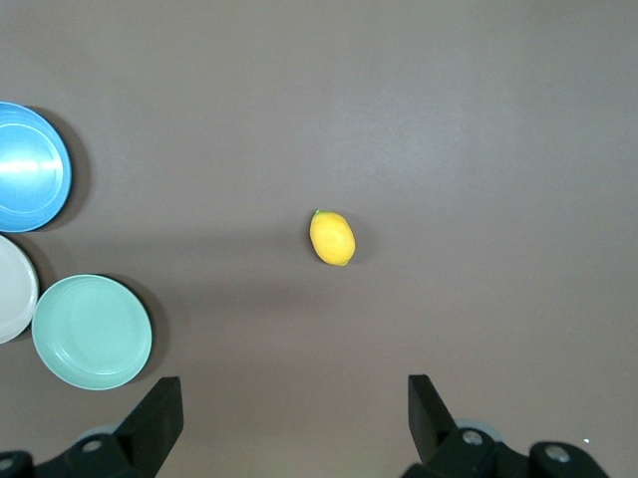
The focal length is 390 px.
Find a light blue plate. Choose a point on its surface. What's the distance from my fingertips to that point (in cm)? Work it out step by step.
Where the fingertips would meet: pixel (296, 380), depth ≈ 16.4 cm
Light blue plate: pixel (25, 166), depth ≈ 60.2 cm
Ahead = object depth − fingertip depth = 60.2 − 16.4 = 43.8 cm
Right of the fingertips ≈ -45.6 cm
Down from the fingertips ≈ -17.6 cm
Distance = √(ahead² + right² + down²) = √(43.8² + (-45.6)² + (-17.6)²) = 65.6 cm
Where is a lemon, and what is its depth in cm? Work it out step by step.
Pixel: (333, 239)
Edge pixels: (329, 263), (336, 213)
Size in pixels = √((336 − 329)² + (263 − 213)²) = 50 px
Real size ≈ 7.5 cm
Distance = focal length × real size / size in pixels = 390 × 7.5 / 50 = 58.5 cm
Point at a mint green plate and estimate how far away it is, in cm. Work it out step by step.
Pixel: (91, 332)
Edge pixels: (32, 332), (152, 332)
Size in pixels = 152 − 32 = 120 px
Real size ≈ 20.1 cm
Distance = focal length × real size / size in pixels = 390 × 20.1 / 120 = 65.3 cm
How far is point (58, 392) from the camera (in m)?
0.67
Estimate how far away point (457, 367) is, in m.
0.63
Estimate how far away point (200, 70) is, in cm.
57.4
